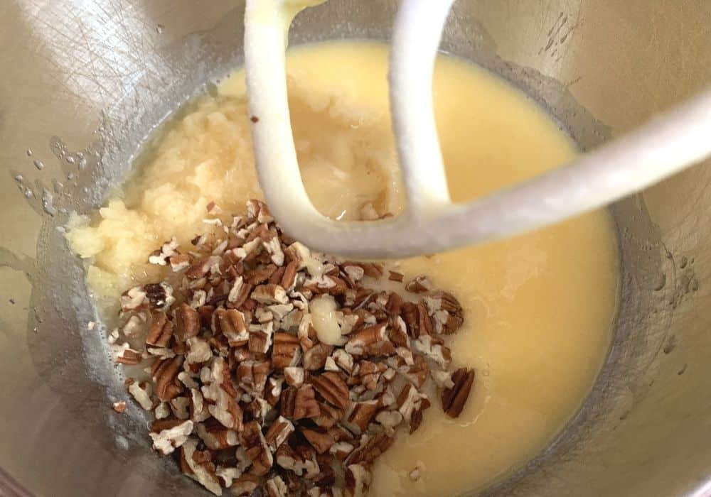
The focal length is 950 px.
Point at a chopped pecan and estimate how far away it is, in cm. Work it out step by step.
Pixel: (257, 448)
Edges: (248, 422), (265, 473)
Apparent span = sqrt((265 - 248)**2 + (473 - 422)**2) = 54 px
Actual span ~ 1.5 cm
Depth = focal length * actual span / apparent span = 950 * 1.5 / 54 = 26.4 cm
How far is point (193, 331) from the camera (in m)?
0.275
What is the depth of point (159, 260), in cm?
28.9
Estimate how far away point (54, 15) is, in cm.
29.7
